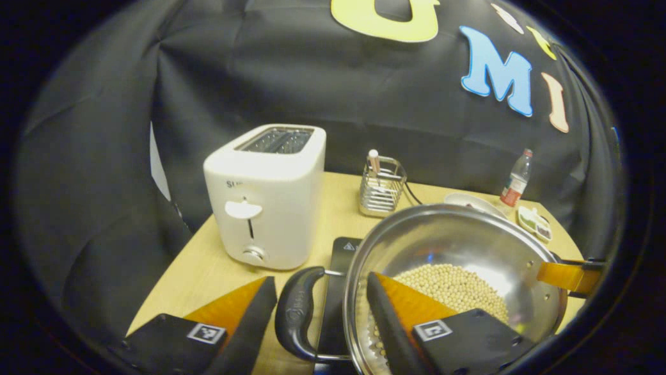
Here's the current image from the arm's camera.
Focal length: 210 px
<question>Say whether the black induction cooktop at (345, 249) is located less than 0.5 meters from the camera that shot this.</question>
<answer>yes</answer>
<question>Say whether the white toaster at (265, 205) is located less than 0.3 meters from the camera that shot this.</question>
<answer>yes</answer>
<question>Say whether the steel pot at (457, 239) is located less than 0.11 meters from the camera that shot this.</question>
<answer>no</answer>
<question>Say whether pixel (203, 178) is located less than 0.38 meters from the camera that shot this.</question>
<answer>no</answer>
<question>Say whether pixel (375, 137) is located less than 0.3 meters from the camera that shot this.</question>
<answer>no</answer>
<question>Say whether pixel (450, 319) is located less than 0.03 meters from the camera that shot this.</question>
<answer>no</answer>
